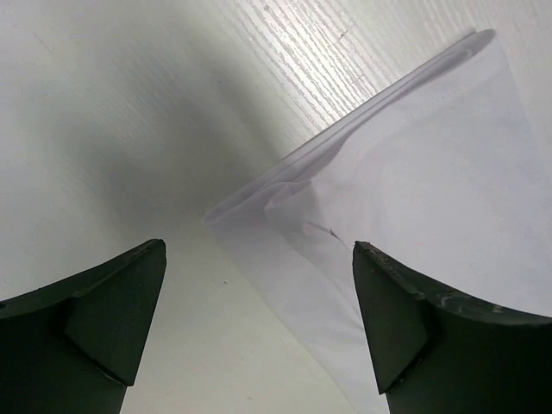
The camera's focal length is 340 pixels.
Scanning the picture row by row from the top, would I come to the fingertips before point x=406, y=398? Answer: Yes.
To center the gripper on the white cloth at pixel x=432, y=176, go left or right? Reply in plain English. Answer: With the gripper as reference, the white cloth at pixel x=432, y=176 sits to the right.
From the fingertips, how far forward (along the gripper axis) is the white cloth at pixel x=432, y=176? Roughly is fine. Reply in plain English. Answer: Moving straight along its axis, the tool tip reaches the level of the white cloth at pixel x=432, y=176 after 8 cm.
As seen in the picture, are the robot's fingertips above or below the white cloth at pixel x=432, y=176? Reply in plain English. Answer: The robot's fingertips appear below the white cloth at pixel x=432, y=176 in the picture.
